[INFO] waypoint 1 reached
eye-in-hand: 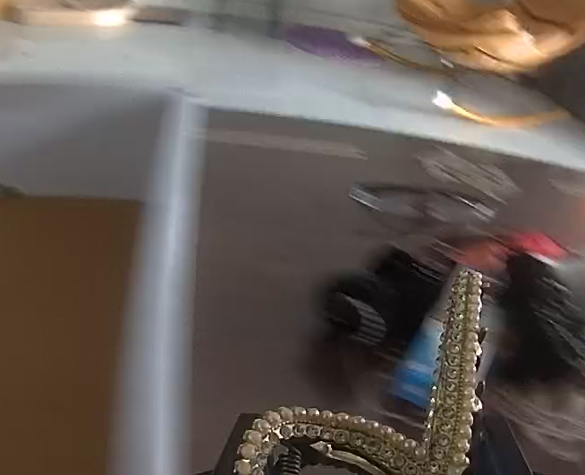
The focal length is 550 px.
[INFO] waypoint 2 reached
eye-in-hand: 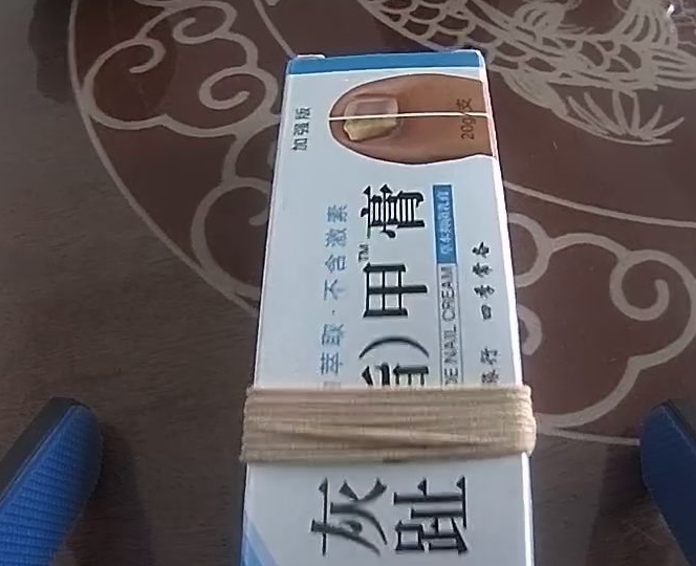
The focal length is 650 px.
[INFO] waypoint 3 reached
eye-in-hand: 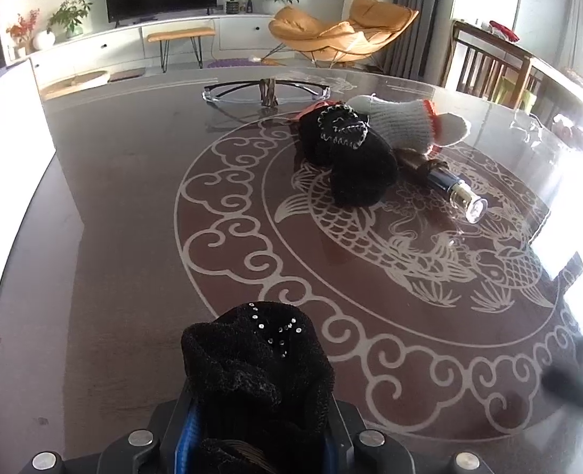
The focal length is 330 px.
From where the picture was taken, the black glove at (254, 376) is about 3.6 inches away.
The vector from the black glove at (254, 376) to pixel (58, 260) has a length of 5.7 inches.
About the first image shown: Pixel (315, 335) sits 14.3 inches from the camera.
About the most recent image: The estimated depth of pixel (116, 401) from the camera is 4.2 inches.
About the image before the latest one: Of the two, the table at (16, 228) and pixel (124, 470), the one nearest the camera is pixel (124, 470).
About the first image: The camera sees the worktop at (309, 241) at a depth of 17.5 inches.
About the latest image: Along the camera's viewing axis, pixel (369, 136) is 7.6 inches out.
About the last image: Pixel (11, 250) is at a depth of 6.2 inches.
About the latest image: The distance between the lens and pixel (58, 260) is 6.2 inches.
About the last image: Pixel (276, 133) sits 11.3 inches from the camera.
